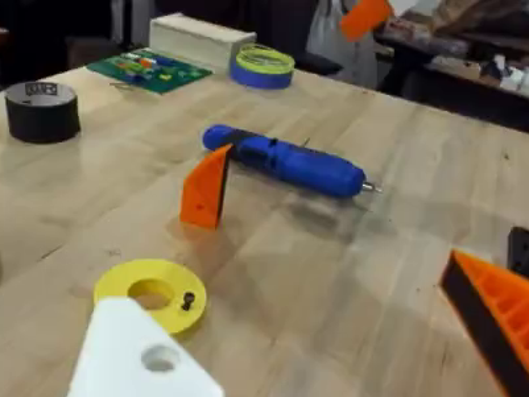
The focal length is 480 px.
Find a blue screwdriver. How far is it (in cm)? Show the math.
Location: (311, 169)
Opposite edges: (204, 139), (380, 189)
Size in the image = √((380 − 204)² + (189 − 139)²) = 183 px
Actual size ≈ 22.9 cm
Depth = focal length × actual size ÷ size in the image = 480 × 22.9 ÷ 183 = 60.1 cm
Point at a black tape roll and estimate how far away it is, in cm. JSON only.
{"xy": [42, 110], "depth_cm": 56.9}
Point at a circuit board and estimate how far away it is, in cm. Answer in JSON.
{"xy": [156, 73], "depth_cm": 83.4}
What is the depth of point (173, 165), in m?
0.586
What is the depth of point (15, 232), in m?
0.443
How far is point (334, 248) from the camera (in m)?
0.487
